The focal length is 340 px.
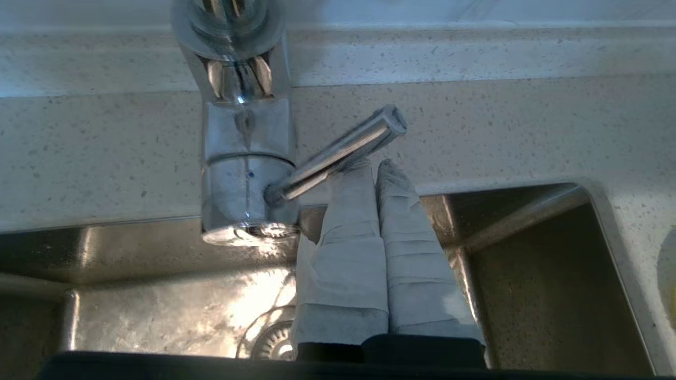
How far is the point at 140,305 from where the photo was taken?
40.0 cm

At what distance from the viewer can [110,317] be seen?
1.289ft

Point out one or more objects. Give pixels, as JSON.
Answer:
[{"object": "lever", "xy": [338, 152]}]

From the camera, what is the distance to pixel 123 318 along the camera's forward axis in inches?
15.49
